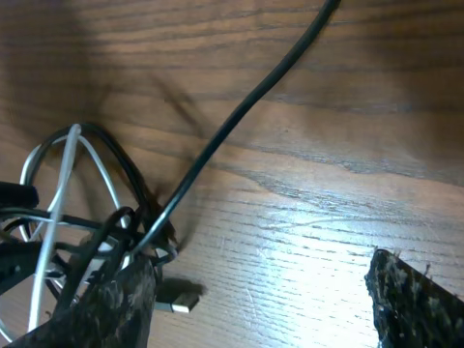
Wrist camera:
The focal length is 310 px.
Query: whats the distance gripper tips -> the metal plug @ (178, 300)
[cm]
Result: 11.6 cm.
